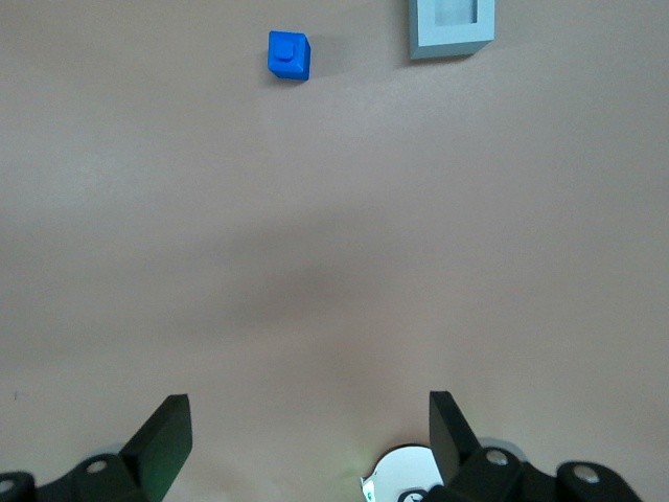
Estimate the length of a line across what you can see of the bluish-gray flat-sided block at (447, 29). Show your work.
Physical span ≈ 11.0 cm
Opposite edges: (410, 29), (493, 29)
Span in the image = 493 - 410 = 83 px
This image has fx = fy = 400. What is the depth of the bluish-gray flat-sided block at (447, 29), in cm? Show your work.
Depth = focal length * physical span / span in the image = 400 * 11.0 / 83 = 53.0 cm
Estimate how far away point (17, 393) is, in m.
0.745
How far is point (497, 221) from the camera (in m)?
0.643
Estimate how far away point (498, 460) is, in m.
0.094
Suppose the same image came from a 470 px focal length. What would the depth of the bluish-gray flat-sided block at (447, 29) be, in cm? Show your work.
Depth = focal length * physical span / span in the image = 470 * 11.0 / 83 = 62.3 cm
